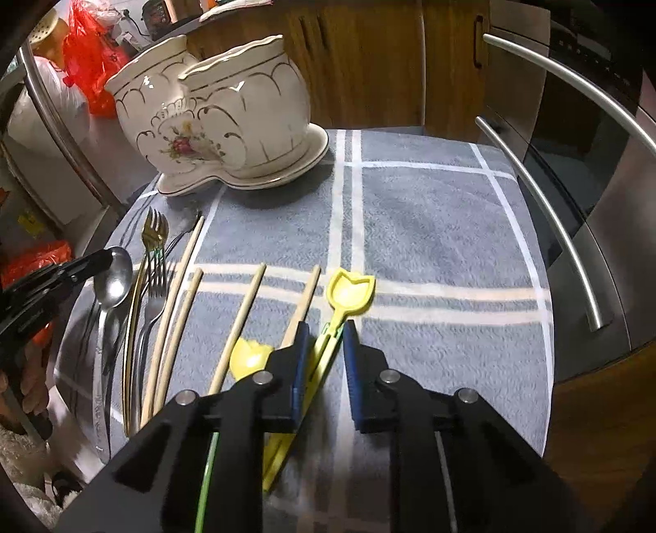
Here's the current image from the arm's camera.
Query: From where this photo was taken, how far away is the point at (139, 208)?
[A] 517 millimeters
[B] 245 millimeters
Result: B
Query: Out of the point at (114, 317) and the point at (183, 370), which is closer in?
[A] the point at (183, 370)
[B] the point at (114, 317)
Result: A
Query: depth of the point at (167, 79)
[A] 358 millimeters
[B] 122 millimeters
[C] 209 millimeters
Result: B
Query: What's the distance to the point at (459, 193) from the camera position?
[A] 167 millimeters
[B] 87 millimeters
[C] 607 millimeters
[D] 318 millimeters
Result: A
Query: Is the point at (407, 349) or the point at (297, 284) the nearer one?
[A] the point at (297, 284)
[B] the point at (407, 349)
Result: B
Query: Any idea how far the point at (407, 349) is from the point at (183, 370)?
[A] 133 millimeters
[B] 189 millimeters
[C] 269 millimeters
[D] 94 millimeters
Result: A
